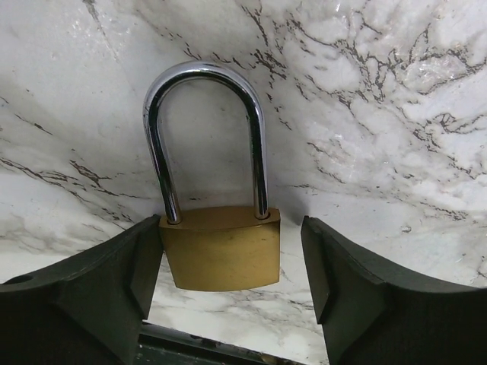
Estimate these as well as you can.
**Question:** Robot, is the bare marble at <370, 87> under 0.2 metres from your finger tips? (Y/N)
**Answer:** Y

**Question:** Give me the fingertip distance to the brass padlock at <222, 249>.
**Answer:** Close to 0.6 inches.

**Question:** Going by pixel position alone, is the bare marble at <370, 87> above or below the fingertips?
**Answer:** In the photo, the bare marble at <370, 87> is above the fingertips.

